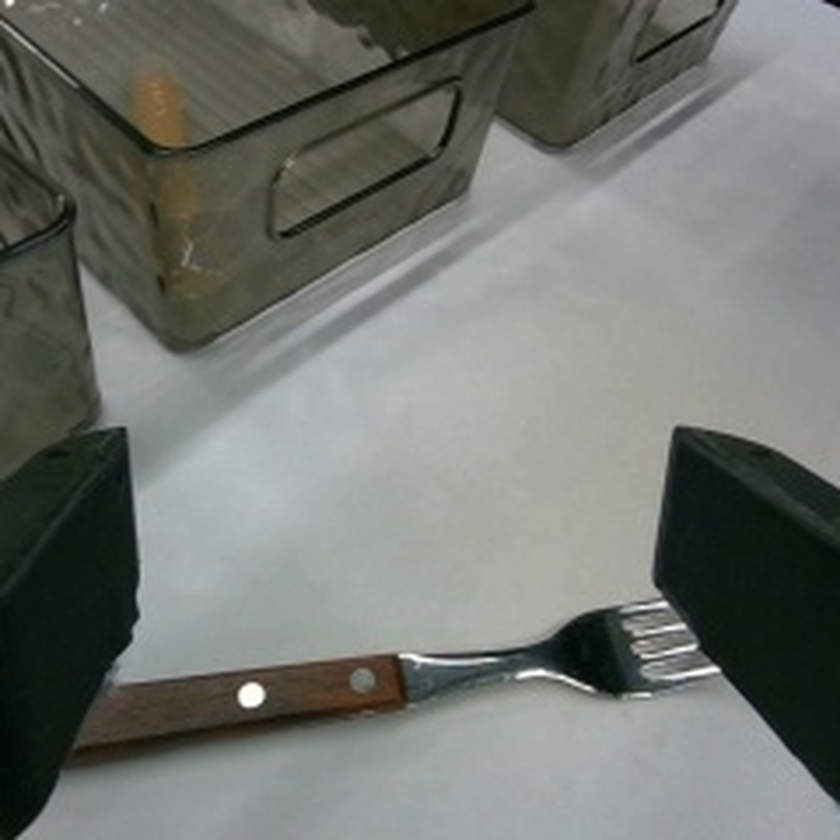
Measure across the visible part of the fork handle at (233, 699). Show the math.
Actual size ~ 1.3 cm
Opposite edges: (229, 673), (239, 732)
Size in the image = sqrt((239 - 229)**2 + (732 - 673)**2) = 60 px
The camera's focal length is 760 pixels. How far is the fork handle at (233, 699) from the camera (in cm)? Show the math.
Depth = focal length * actual size / size in the image = 760 * 1.3 / 60 = 16.5 cm
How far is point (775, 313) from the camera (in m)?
0.291
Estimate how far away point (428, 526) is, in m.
0.219
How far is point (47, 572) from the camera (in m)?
0.072
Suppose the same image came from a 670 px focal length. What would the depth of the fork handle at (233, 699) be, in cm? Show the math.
Depth = focal length * actual size / size in the image = 670 * 1.3 / 60 = 14.5 cm
